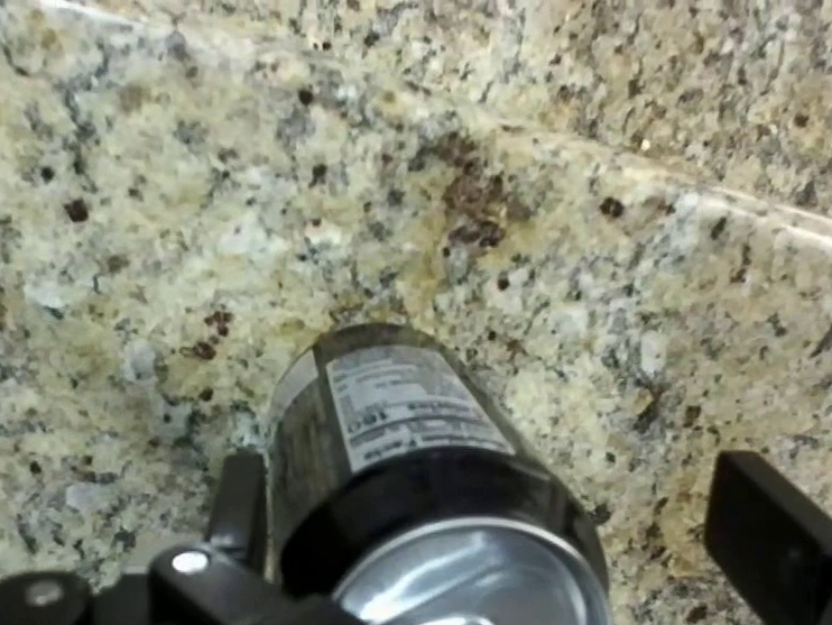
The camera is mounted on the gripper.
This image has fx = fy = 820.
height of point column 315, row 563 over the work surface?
11.0 centimetres

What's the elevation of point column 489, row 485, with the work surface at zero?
10.9 centimetres

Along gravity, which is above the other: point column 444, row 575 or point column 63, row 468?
point column 444, row 575

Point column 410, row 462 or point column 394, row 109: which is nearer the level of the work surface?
point column 394, row 109

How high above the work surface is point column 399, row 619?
12.0 centimetres

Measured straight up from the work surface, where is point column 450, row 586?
11.9 centimetres

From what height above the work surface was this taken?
24.4 centimetres

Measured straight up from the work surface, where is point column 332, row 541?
10.9 centimetres

